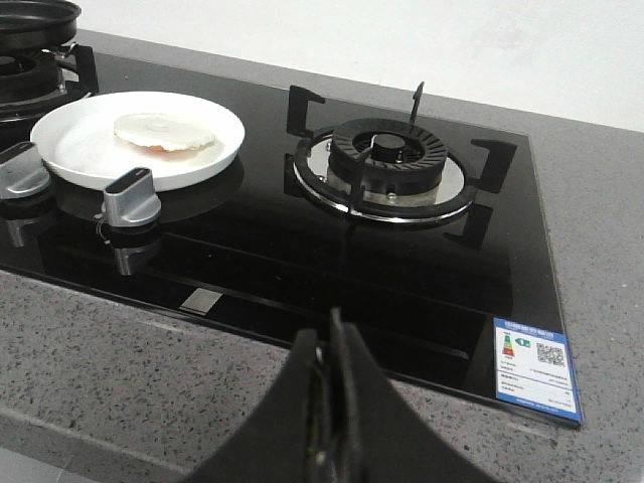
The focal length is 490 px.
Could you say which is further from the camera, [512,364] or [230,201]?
[230,201]

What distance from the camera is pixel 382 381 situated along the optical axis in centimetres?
8.7

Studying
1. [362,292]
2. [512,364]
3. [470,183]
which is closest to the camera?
[512,364]

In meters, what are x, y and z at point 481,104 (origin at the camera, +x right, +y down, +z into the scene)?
(0.228, -0.176, 0.699)

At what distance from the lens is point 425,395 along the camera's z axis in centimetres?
28.5

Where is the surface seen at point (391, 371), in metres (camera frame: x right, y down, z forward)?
(0.043, 0.083, 0.291)

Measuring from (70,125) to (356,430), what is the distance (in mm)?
494

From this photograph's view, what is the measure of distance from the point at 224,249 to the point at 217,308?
62 mm

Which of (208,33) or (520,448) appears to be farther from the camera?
(208,33)

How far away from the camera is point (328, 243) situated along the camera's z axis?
1.268 ft

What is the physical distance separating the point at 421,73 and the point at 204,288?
0.508m

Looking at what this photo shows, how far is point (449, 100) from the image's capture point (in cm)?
70.1

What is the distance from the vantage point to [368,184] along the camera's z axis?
436 millimetres

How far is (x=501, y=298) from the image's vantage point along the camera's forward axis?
1.157 feet

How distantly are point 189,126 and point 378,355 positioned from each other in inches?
12.33

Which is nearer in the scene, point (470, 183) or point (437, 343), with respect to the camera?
point (437, 343)

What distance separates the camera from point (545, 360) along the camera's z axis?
1.012 feet

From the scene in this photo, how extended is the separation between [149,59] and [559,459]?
680 millimetres

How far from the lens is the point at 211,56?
2.457 feet

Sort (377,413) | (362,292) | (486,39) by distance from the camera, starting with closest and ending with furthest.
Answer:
1. (377,413)
2. (362,292)
3. (486,39)

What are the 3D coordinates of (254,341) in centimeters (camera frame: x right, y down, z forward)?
(-4.0, 6.9, 30.6)

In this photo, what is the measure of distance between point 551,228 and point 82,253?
1.272ft

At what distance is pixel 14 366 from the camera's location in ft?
0.902
